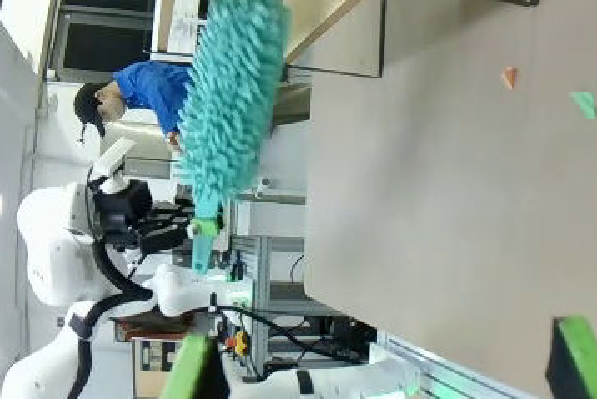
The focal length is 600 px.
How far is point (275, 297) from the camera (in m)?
2.544
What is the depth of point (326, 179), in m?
1.152
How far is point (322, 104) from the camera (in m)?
1.197
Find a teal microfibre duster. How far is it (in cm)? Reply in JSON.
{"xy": [237, 70], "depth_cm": 64.0}
